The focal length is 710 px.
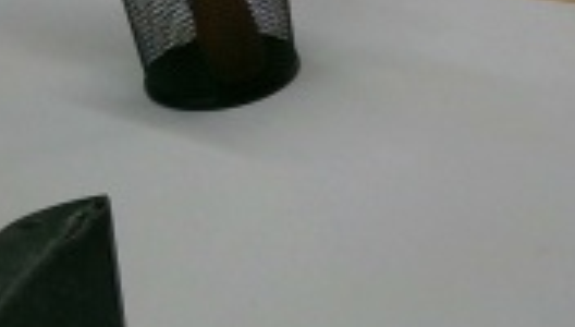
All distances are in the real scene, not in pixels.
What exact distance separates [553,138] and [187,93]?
176 millimetres

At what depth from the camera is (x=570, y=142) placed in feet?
0.949

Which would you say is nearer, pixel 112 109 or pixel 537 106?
pixel 537 106

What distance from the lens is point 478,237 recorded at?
24.8 centimetres

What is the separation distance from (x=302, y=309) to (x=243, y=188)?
0.079m

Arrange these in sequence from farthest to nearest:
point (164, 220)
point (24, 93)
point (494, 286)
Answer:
point (24, 93), point (164, 220), point (494, 286)

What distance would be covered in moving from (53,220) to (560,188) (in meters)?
0.222

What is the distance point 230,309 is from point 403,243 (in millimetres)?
64

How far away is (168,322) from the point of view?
0.778ft

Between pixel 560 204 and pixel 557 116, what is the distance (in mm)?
68

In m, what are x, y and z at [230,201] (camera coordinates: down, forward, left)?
(0.015, 0.290, 0.022)

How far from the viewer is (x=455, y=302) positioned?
223 millimetres

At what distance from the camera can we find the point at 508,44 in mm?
381

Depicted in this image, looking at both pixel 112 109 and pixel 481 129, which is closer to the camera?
pixel 481 129

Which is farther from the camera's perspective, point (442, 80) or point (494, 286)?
point (442, 80)

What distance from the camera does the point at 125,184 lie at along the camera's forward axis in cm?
31.3

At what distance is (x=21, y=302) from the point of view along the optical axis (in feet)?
0.240

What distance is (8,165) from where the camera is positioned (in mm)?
342

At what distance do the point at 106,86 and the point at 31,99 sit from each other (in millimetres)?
39

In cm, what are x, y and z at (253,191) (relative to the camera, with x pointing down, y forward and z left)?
(1.1, 29.3, 1.3)

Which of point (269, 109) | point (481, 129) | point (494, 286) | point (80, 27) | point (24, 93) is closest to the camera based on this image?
point (494, 286)

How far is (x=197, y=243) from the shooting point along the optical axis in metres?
0.270

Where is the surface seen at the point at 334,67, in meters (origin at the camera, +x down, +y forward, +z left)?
(-0.052, 0.383, -0.026)
